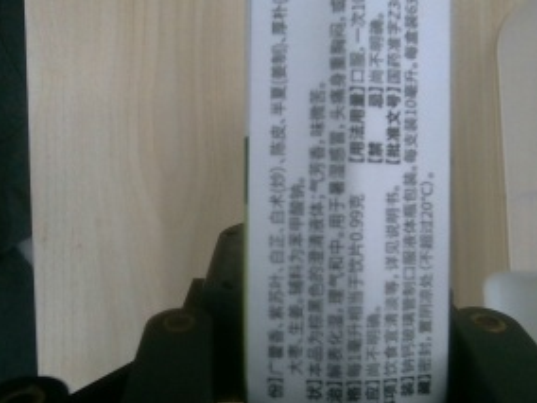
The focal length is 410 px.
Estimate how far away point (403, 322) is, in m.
0.07
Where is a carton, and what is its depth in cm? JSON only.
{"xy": [346, 227], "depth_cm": 6.4}
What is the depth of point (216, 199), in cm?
18.4
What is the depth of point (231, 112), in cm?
18.2
